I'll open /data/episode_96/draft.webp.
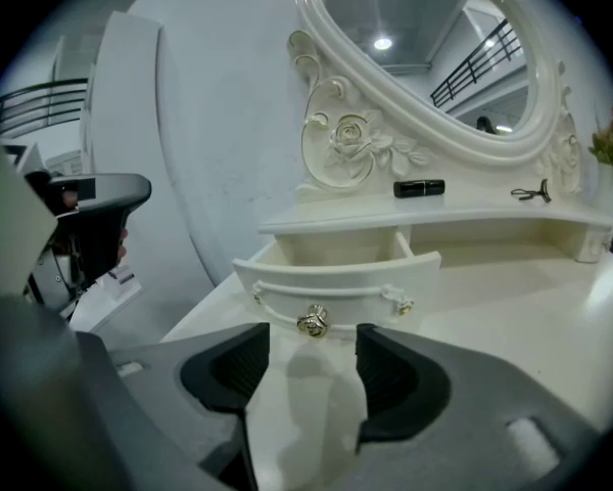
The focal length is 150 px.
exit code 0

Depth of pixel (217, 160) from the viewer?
The camera sees pixel (217, 160) at a depth of 13.8 inches.
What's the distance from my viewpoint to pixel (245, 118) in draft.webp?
The distance between the camera and pixel (245, 118) in draft.webp comes out to 11.0 inches.
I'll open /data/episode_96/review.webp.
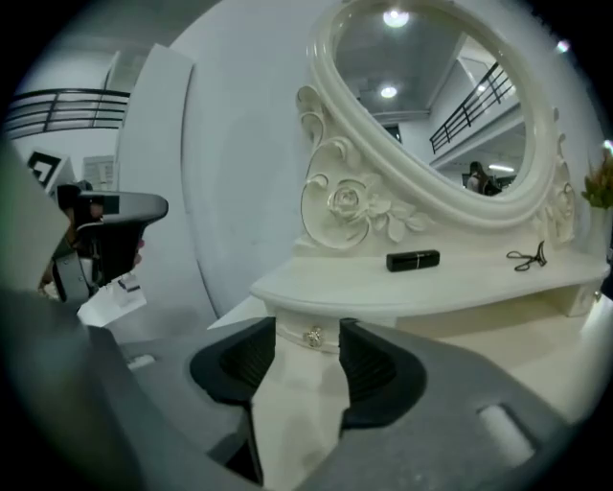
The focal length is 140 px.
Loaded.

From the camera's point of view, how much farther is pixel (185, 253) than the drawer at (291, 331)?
The depth gap between the drawer at (291, 331) and the farther pixel (185, 253) is 11.2 inches.
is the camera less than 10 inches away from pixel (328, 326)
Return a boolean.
True
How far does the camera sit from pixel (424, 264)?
The distance between the lens and pixel (424, 264) is 6.3 inches.
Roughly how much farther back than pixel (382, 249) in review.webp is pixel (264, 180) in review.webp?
From the viewpoint, pixel (264, 180) in review.webp is farther than pixel (382, 249) in review.webp by approximately 3.6 inches.
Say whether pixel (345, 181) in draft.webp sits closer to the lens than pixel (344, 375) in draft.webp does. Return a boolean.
False
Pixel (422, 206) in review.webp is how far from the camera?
The depth at pixel (422, 206) in review.webp is 7.1 inches.
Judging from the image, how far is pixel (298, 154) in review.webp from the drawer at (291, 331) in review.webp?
The distance of pixel (298, 154) in review.webp from the drawer at (291, 331) in review.webp is about 12.6 inches.
